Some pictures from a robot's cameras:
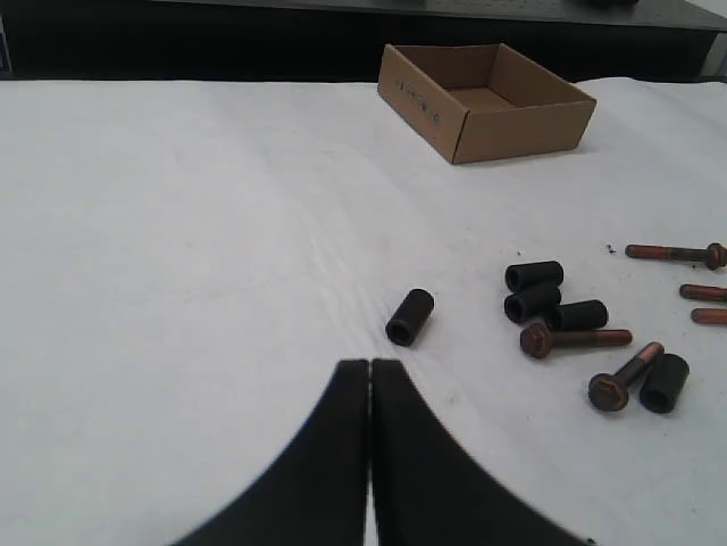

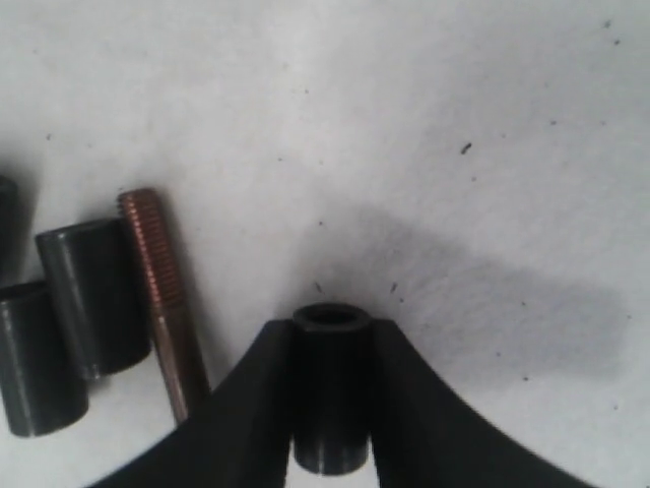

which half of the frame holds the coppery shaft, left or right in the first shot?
Right.
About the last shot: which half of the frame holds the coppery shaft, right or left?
Left.
